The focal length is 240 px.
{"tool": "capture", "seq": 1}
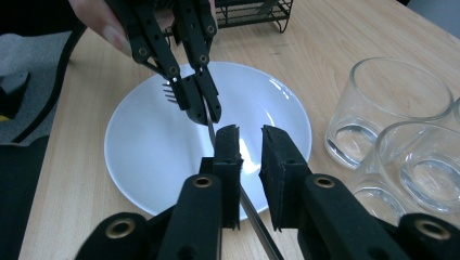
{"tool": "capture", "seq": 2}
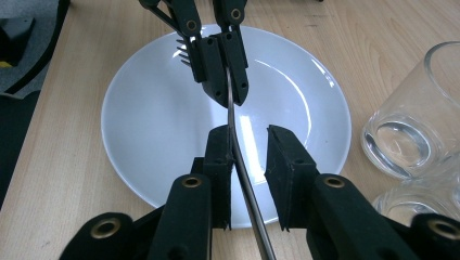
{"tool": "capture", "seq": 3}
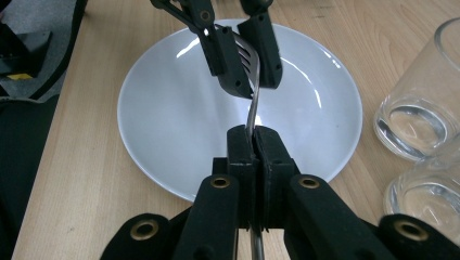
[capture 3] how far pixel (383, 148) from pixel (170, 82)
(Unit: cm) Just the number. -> 19.7
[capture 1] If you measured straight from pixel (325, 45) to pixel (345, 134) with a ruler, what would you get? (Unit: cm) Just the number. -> 19.0
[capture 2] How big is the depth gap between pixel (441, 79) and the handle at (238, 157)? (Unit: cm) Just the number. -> 8.2
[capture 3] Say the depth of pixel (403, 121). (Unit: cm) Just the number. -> 19.9
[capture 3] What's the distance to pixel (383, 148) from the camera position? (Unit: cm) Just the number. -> 19.7
